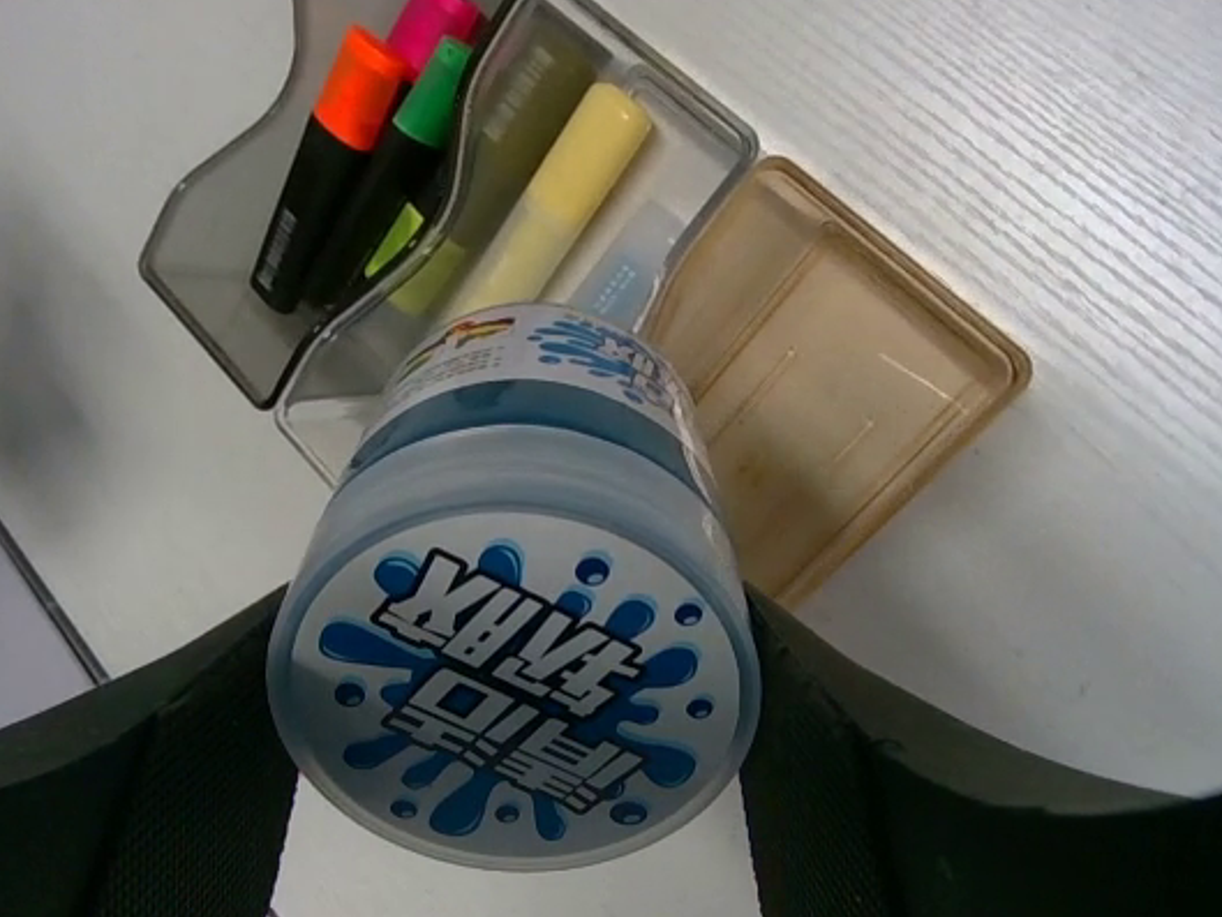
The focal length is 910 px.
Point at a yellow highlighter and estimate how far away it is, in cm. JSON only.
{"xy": [606, 130], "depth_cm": 27.8}
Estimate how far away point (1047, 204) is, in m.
0.242
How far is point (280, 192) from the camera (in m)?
0.334
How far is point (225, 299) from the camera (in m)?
0.333
